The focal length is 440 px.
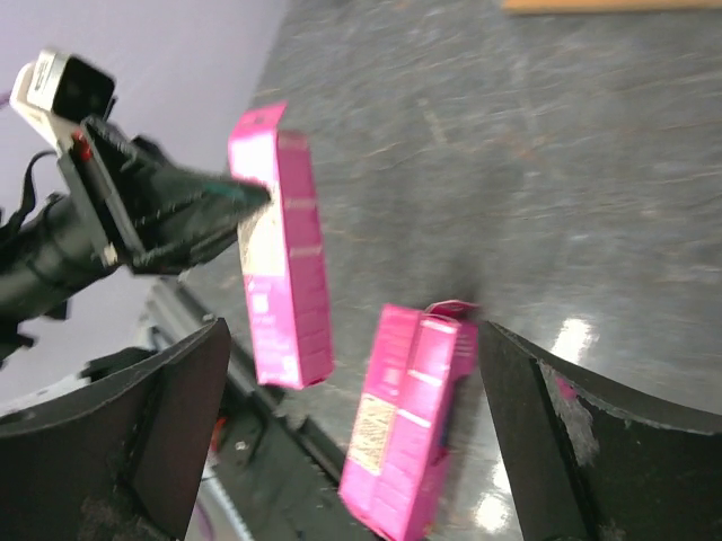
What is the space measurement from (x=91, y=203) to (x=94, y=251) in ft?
0.121

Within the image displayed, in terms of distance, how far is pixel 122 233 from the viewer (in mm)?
261

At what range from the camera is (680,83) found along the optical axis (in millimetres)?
278

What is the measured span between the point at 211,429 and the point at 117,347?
2.440ft

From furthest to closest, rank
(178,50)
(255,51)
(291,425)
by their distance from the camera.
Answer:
(255,51), (178,50), (291,425)

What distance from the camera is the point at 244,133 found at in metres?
0.270

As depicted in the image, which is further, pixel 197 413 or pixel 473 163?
pixel 473 163

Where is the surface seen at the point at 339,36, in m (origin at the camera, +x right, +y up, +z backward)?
(-0.025, 0.296, -0.551)

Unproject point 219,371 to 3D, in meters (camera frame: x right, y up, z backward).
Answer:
(-0.044, -0.031, -0.138)

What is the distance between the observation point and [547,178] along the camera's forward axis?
0.325 m

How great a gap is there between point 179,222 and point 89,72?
0.424 feet

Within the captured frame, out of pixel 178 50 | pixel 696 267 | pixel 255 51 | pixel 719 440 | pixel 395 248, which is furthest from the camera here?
pixel 255 51

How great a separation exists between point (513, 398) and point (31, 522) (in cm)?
10.4

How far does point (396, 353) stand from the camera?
1.127 feet

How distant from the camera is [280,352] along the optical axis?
0.276 m

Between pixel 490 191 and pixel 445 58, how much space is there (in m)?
0.156

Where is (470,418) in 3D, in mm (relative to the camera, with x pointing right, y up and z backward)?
(83, -109, -325)

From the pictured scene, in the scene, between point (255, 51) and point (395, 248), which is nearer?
point (395, 248)

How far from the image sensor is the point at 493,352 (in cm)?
13.3

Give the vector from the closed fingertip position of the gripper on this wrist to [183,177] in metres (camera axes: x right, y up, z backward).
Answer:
(-0.105, 0.078, -0.118)

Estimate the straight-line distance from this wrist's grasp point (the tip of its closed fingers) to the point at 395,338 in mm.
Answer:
204

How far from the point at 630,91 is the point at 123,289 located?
745 mm

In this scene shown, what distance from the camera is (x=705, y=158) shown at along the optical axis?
0.261m

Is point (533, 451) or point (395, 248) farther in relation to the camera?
point (395, 248)

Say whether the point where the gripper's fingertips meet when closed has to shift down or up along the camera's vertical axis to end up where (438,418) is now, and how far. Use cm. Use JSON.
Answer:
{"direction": "down", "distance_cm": 8.2}

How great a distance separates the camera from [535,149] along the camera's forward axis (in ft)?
1.104

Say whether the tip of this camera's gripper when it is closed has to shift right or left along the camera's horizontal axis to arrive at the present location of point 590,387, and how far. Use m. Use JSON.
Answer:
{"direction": "right", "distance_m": 0.049}
